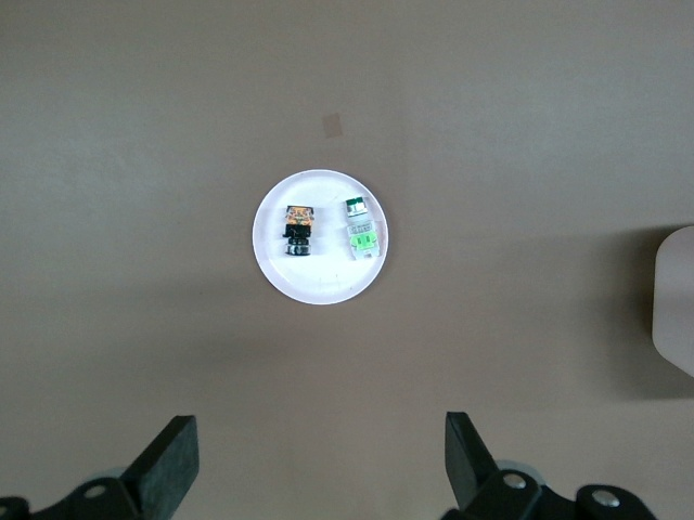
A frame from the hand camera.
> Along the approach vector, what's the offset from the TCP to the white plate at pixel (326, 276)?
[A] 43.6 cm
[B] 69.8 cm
A
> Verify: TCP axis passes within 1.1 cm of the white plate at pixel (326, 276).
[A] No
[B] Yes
A
